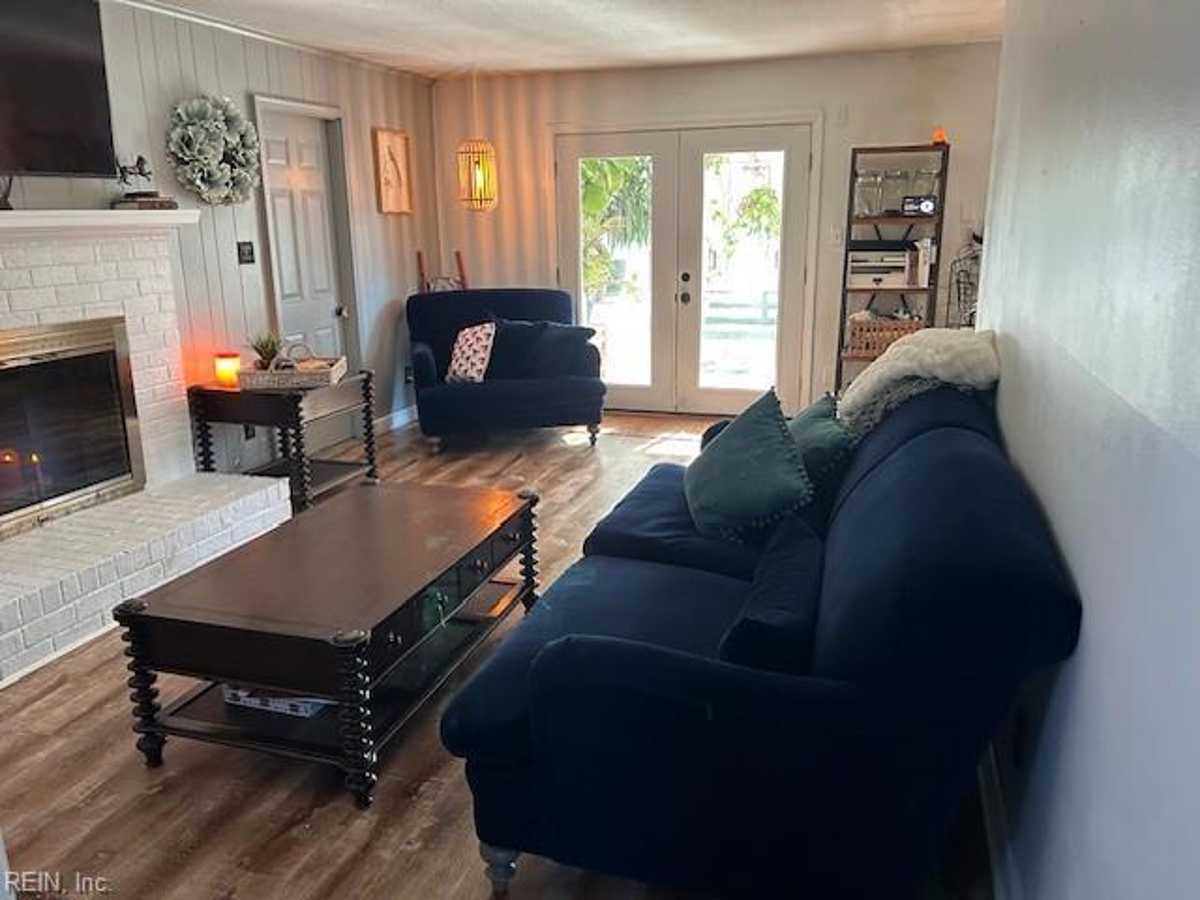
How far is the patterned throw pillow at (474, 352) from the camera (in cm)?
544.5
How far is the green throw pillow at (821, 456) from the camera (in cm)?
254.3
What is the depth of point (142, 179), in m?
3.79
